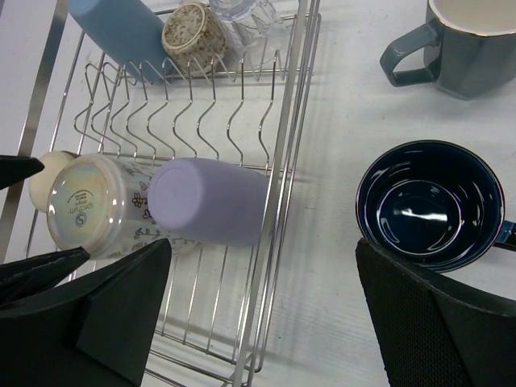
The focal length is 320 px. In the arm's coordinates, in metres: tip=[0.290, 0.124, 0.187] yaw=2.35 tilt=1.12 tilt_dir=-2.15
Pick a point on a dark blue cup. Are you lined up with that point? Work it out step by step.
Dark blue cup: pixel (431, 205)
Going straight down, the gripper lands at: (335, 249)
Error right in the picture: about 0.087 m
Error up in the picture: about 0.035 m
Picture right, in the arm's axes = (cos(yaw), sin(yaw)) = (cos(2.35), sin(2.35)) = (-0.703, 0.711)
Picture up, in the arm's axes = (-sin(yaw), cos(yaw)) = (-0.711, -0.703)
Move = error right * picture right + error up * picture up = 0.087 * (-0.703, 0.711) + 0.035 * (-0.711, -0.703) = (-0.086, 0.037) m
New position = tip + move = (0.290, 0.124) + (-0.086, 0.037) = (0.204, 0.161) m
Distance to move = sqrt((-0.086)^2 + 0.037^2) = 0.094 m
Lined up (within 0.02 m)? 0.094 >= 0.02, so no
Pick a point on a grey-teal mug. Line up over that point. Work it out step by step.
Grey-teal mug: pixel (463, 40)
Going straight down, the gripper lands at: (335, 249)
Error right in the picture: about 0.107 m
Error up in the picture: about 0.124 m
Picture right, in the arm's axes = (cos(yaw), sin(yaw)) = (cos(2.35), sin(2.35)) = (-0.703, 0.711)
Picture up, in the arm's axes = (-sin(yaw), cos(yaw)) = (-0.711, -0.703)
Move = error right * picture right + error up * picture up = 0.107 * (-0.703, 0.711) + 0.124 * (-0.711, -0.703) = (-0.163, -0.011) m
New position = tip + move = (0.290, 0.124) + (-0.163, -0.011) = (0.127, 0.113) m
Distance to move = sqrt((-0.163)^2 + (-0.011)^2) = 0.163 m
Lined up already (within 0.02 m)? 0.163 >= 0.02, so no
